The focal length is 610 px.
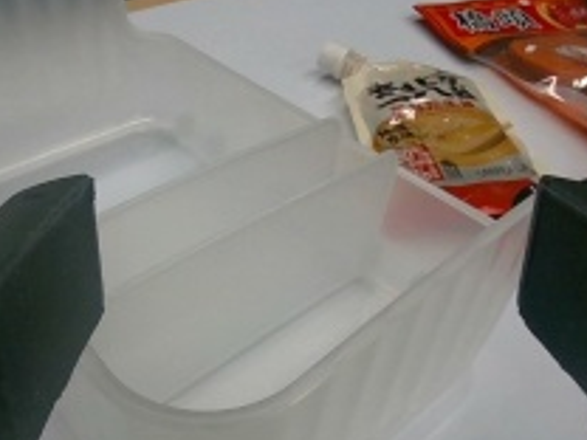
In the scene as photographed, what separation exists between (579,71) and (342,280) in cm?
23.4

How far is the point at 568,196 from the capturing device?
97mm

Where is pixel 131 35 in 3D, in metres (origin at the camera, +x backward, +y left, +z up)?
(-0.305, 0.081, 0.092)

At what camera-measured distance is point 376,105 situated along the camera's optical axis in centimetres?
34.4

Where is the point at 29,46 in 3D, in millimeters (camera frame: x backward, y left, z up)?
(-277, 121, 79)

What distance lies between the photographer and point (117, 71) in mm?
313

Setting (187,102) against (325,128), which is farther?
(187,102)

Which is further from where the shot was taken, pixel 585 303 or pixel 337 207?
pixel 337 207

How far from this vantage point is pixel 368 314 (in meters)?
0.24

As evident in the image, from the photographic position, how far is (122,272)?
18.8 centimetres

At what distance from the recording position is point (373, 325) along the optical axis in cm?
11.6

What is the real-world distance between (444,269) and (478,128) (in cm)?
21.4

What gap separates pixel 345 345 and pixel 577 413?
13.8 cm

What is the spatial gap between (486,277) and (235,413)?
8.2cm

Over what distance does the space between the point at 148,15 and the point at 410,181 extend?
12.25 inches

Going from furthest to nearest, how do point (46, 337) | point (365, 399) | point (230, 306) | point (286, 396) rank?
point (230, 306) > point (365, 399) > point (286, 396) > point (46, 337)

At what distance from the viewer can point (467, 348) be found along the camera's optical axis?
186 millimetres

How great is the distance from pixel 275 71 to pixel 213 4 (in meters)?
0.13

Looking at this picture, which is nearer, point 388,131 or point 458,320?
point 458,320

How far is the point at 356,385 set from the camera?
0.412ft

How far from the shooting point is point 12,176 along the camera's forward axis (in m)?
0.29

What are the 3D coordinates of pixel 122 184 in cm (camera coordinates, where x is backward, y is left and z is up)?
(-29.3, 8.2, 1.7)

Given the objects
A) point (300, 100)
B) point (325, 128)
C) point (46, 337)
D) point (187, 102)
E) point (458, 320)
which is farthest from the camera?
point (300, 100)
